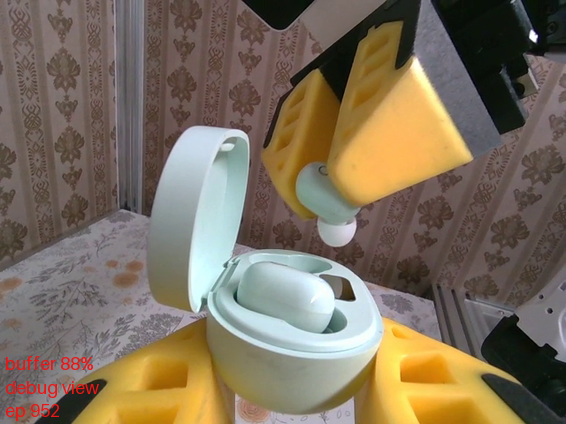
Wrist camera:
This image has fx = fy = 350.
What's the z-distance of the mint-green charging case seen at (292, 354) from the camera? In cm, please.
Roughly 5.9 centimetres

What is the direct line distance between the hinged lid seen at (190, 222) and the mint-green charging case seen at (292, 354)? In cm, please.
Roughly 2.9 centimetres

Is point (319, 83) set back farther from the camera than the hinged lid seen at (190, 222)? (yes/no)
Yes

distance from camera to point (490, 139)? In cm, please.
Roughly 10.8 centimetres

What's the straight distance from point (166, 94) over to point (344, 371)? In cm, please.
Roughly 77.8 centimetres

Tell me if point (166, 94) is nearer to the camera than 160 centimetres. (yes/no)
Yes

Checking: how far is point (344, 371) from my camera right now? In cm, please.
Roughly 6.2 centimetres

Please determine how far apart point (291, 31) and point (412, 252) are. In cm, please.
Roughly 49.5 centimetres

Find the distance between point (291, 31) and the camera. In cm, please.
Roughly 63.0 centimetres

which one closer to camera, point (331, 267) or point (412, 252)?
Point (331, 267)

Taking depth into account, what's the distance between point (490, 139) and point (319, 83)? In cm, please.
Roughly 6.5 centimetres

